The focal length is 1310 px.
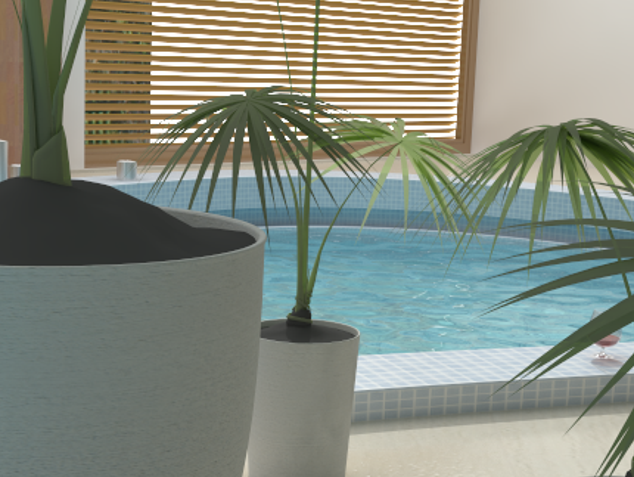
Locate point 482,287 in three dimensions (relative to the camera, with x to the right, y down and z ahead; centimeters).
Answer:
(85, 25, 664)

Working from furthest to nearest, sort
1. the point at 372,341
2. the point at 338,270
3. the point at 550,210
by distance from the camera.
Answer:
the point at 550,210, the point at 338,270, the point at 372,341

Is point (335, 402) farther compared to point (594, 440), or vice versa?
point (594, 440)

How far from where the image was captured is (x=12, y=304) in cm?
162

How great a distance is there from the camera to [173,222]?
199 cm

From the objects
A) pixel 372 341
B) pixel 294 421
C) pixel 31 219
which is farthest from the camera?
pixel 372 341

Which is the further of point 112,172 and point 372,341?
point 112,172

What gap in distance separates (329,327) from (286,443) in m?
0.31

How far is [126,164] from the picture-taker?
7.68 m

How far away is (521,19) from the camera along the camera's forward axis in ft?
37.5

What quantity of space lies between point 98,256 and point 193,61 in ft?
27.3

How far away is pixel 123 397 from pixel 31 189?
1.15 ft

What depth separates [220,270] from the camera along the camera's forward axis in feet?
5.78

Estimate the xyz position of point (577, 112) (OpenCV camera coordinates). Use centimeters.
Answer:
(222, -107, 1106)

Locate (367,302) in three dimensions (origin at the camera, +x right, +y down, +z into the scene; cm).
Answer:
(24, 30, 614)

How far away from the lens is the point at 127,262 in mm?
1740

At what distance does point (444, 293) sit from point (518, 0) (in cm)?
562

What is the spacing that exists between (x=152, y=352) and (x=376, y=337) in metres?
3.74

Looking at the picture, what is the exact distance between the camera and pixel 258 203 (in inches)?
329

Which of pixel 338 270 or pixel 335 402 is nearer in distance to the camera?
pixel 335 402

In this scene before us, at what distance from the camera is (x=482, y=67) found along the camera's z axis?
1176cm

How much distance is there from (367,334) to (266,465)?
2724 millimetres

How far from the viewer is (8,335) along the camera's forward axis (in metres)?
1.62
